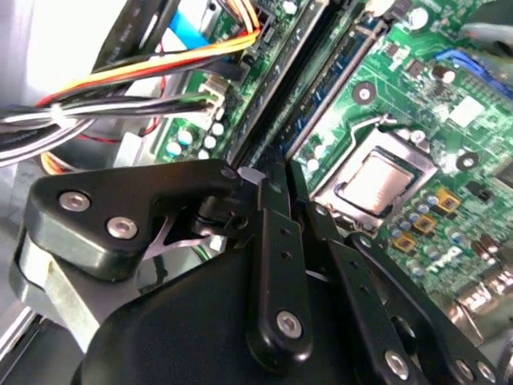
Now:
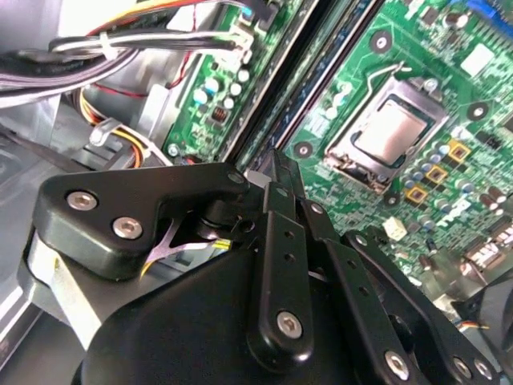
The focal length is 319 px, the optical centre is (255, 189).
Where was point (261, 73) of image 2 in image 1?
[238, 124]
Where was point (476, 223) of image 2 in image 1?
[468, 268]
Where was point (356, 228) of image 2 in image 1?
hidden
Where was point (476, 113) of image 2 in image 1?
[466, 164]
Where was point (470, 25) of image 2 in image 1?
[457, 78]
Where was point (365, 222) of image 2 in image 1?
hidden
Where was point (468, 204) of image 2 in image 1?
[459, 250]
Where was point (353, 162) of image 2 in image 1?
[338, 211]
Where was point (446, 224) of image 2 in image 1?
[437, 270]
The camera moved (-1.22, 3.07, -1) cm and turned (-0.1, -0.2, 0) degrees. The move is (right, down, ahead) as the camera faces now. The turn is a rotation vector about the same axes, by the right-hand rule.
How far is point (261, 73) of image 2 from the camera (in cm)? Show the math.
Match in image 1: (238, 124)
Lens distortion: small
Corrected for the turn = (238, 124) rotated by (0.1, 0.2, 0) degrees = (239, 123)
Shift in y = 123 - 73 = 50 px
Pixels from centre = 123 - 189 = -66 px
Depth = (focal length * move down - pixels from centre * move ahead) / shift = (319 * 3.07 - (-66) * (-1)) / 50 = (979.33 - 66) / 50 = 913.33 / 50 = 18.3 cm
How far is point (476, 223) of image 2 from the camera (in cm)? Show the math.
Match in image 1: (468, 268)
Lens distortion: small
Corrected for the turn = (468, 268) rotated by (0.1, 0.2, 0) degrees = (470, 268)
Shift in y = 268 - 223 = 45 px
Pixels from centre = 268 - 189 = 79 px
Depth = (focal length * move down - pixels from centre * move ahead) / shift = (319 * 3.07 - 79 * (-1)) / 45 = (979.33 - (-79)) / 45 = 1058.33 / 45 = 23.5 cm
